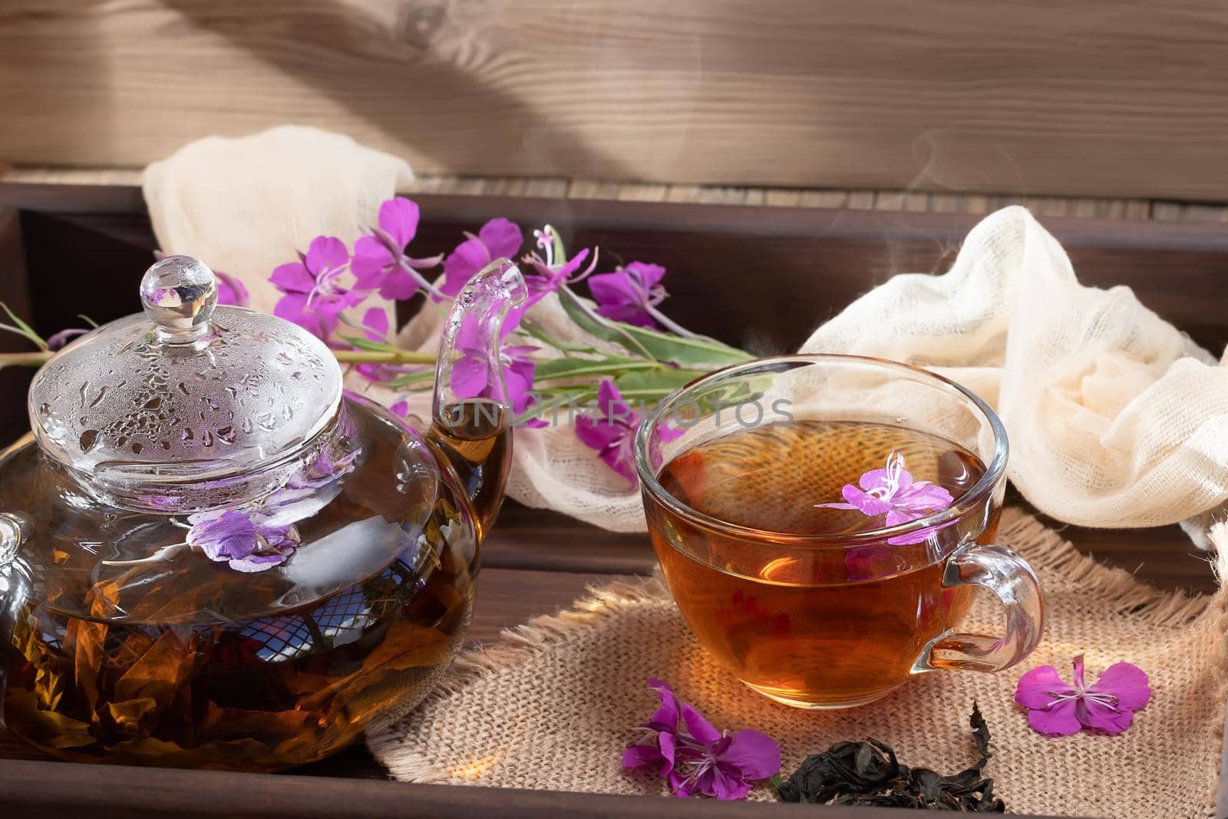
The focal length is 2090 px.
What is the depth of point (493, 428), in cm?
55.4
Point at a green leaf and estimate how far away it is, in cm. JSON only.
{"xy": [652, 339], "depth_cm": 65.1}
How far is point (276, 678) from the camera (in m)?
0.489
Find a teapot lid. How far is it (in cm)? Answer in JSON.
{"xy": [184, 388], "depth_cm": 48.9}
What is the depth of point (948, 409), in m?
0.556
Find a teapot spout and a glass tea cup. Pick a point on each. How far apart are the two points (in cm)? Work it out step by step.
Teapot spout: at (478, 387), depth ≈ 54.9 cm
Glass tea cup: at (834, 524), depth ≈ 54.8 cm
Gap in the image plane ≈ 10.0 cm
Depth gap = 54.9 - 54.8 = 0.1 cm
Straight-line distance = sqrt(gap in the image plane^2 + depth gap^2) = sqrt(10.0^2 + 0.1^2) = 10.0 cm
